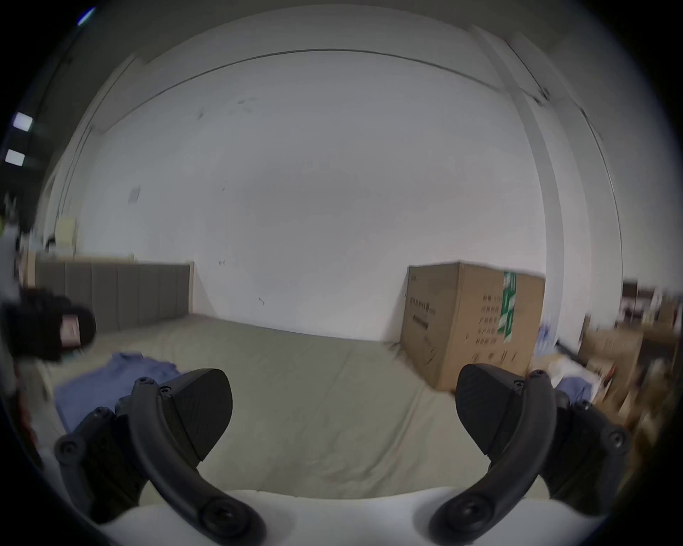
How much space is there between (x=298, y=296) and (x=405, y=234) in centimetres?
79.6

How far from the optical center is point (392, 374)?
789 millimetres

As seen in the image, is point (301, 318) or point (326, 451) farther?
point (301, 318)

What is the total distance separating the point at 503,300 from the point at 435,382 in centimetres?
42.0

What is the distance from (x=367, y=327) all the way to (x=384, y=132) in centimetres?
139.6

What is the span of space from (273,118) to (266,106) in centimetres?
18.7

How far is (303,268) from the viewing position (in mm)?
1263

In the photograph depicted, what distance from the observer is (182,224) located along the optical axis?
1.27 meters

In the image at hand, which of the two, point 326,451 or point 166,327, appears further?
point 166,327

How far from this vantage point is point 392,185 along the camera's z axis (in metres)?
1.25

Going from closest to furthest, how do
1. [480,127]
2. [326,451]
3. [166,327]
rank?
1. [326,451]
2. [166,327]
3. [480,127]

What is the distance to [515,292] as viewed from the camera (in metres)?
0.63

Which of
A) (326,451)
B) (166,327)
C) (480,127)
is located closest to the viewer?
(326,451)

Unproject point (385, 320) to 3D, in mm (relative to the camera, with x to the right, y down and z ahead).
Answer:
(283, 299, 1258)

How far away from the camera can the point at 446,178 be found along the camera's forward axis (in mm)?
1229

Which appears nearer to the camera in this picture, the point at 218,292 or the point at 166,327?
the point at 166,327

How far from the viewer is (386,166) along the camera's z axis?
1246mm

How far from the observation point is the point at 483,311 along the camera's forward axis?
63.4 cm

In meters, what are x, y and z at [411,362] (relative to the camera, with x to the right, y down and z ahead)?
(0.357, 0.454, 0.935)

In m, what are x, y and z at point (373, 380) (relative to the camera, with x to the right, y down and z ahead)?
(0.127, 0.422, 0.719)

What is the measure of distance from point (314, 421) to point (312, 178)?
131.8 cm

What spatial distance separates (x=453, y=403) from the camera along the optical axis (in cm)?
54.8

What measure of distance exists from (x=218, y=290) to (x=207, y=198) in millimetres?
710
